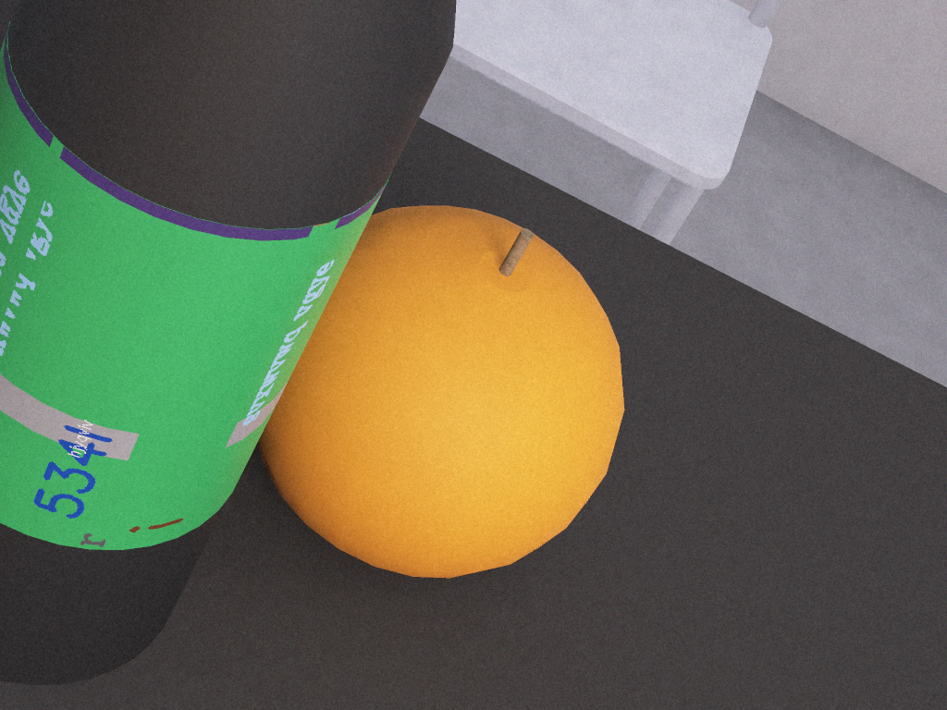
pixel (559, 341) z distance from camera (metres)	0.37
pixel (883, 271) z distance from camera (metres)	3.25
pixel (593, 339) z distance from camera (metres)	0.37
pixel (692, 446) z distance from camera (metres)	0.46
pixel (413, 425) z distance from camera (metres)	0.36
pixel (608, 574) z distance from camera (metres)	0.42
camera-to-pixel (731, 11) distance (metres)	2.67
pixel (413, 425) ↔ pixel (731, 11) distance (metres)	2.40
